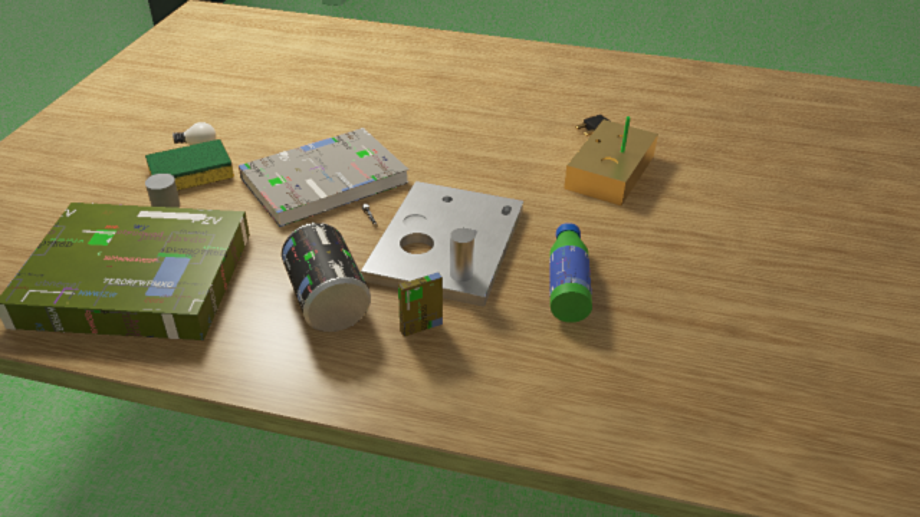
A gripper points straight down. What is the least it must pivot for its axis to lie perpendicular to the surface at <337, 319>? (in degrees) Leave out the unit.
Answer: 90
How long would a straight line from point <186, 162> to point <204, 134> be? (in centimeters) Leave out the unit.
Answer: 6.9
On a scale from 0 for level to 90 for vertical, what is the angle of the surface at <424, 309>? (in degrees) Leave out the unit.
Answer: 90
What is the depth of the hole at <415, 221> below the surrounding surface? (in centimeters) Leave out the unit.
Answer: 0.3
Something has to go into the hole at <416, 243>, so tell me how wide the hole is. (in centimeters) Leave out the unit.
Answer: 4.3
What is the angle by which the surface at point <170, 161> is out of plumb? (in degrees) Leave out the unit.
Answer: 90
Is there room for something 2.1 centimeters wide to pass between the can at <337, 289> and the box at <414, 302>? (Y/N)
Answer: Y
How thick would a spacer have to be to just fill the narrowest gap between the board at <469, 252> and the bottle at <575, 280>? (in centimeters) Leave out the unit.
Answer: 5.4
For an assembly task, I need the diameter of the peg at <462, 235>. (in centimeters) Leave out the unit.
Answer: 2.7
